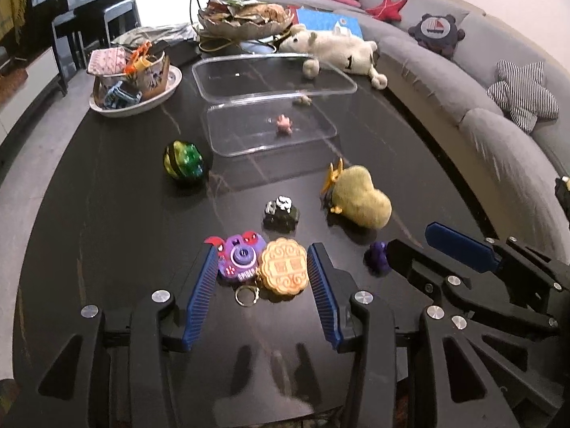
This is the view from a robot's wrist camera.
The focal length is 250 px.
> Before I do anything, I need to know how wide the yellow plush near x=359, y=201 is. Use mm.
I'd estimate 52 mm.
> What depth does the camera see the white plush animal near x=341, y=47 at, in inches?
It's about 21.8 in away.
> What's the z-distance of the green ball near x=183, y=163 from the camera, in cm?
Its depth is about 27.2 cm.
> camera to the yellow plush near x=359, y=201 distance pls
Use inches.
About 10.4 in from the camera.
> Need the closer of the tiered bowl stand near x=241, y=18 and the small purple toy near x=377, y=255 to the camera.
The small purple toy sits closer.
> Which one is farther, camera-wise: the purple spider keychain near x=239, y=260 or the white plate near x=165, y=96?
Probably the white plate.
